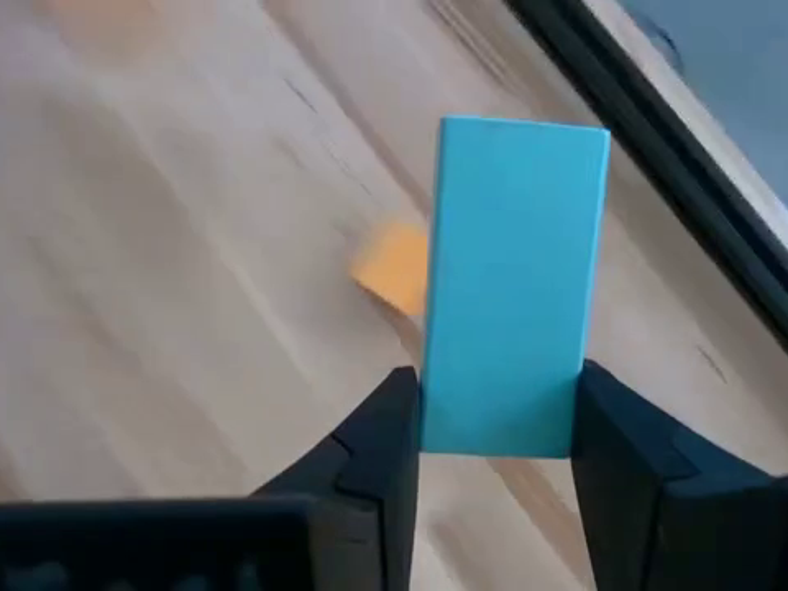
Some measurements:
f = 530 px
Someone sharing the camera's viewpoint is told to glance toward the teal block at <519, 166>. With 12 o'clock straight ahead, should they glance nearer 3 o'clock or 9 o'clock?
3 o'clock
Moving straight from the camera at a steady speed, which of the teal block at <519, 166> or the orange block at <388, 270> would be reached later?
the orange block
Suppose one were moved onto the camera's line of sight to the other, both keeping their distances. Which of the orange block at <388, 270> or the teal block at <519, 166> would do the blocking?
the teal block
On the horizontal interval spanning the centers of the teal block at <519, 166> and the orange block at <388, 270>, which end, right or left, is the orange block at <388, 270> at?
left
